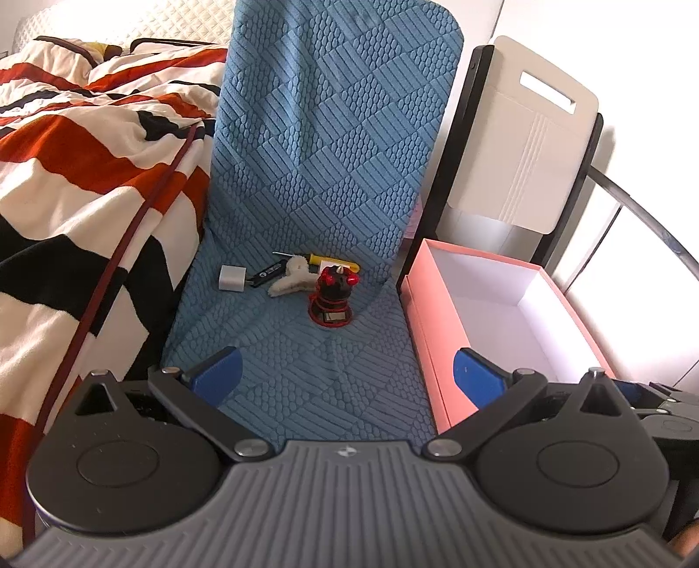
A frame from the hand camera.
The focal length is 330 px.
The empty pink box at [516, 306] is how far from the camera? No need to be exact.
~694 mm
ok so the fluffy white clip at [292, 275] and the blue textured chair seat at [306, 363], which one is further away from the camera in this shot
the fluffy white clip
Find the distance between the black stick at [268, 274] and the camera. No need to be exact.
~559 mm
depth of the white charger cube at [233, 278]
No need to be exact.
~512 mm
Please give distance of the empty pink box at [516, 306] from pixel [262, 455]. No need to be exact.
~756 mm
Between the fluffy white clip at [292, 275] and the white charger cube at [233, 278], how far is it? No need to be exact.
~99 mm
